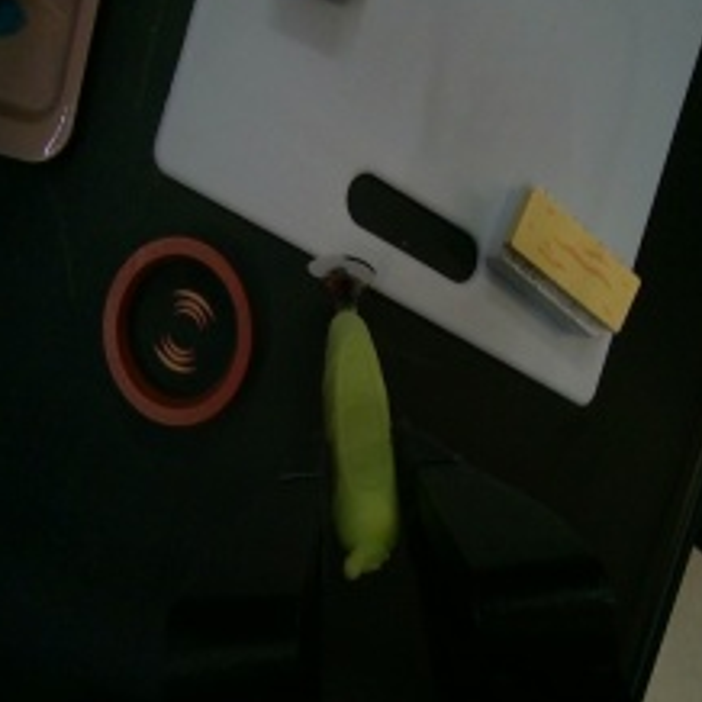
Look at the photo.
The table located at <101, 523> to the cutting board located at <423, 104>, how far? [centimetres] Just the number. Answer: 23.5
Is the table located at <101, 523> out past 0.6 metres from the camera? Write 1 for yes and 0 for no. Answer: 0
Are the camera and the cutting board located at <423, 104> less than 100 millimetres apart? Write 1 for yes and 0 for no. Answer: 0
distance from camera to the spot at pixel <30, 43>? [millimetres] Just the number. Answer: 233
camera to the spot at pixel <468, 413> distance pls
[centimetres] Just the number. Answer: 28.9
